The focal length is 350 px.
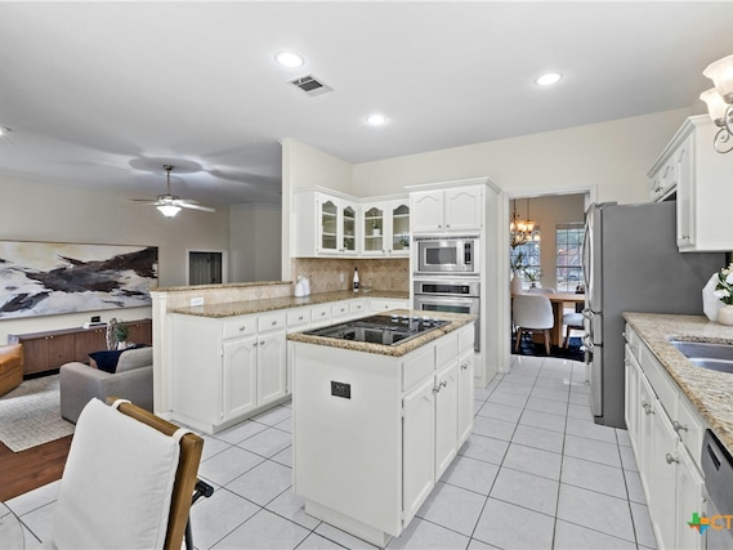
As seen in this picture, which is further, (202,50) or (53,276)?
(53,276)

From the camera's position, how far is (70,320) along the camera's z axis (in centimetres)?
573

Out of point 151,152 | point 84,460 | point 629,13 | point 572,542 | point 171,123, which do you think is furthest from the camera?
point 151,152

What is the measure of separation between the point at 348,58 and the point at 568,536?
3058 mm

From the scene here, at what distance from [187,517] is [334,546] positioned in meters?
1.00

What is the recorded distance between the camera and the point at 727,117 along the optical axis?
5.05ft

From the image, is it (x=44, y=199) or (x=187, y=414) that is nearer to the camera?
(x=187, y=414)

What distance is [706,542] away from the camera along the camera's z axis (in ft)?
3.03

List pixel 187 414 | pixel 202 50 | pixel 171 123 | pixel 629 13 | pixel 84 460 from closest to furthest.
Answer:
pixel 84 460 → pixel 629 13 → pixel 202 50 → pixel 187 414 → pixel 171 123

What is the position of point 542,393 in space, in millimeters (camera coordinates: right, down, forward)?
(1767, 1181, 3444)

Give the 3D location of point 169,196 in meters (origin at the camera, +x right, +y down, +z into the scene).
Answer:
(-2.54, -1.02, 4.76)

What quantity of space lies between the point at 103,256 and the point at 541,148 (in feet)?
22.1

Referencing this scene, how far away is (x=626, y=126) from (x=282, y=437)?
13.9ft

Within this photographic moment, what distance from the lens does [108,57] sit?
8.08 feet

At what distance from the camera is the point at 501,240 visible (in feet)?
13.4

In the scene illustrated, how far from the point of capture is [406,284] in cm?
479

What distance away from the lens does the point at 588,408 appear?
304 cm

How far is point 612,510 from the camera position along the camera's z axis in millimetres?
1793

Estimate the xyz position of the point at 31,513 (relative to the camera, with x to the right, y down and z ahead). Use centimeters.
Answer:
(-175, 125, 197)

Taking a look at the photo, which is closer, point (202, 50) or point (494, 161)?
point (202, 50)

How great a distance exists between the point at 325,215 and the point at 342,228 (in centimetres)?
34

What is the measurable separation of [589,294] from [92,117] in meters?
4.72

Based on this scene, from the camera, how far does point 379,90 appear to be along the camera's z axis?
2932 millimetres
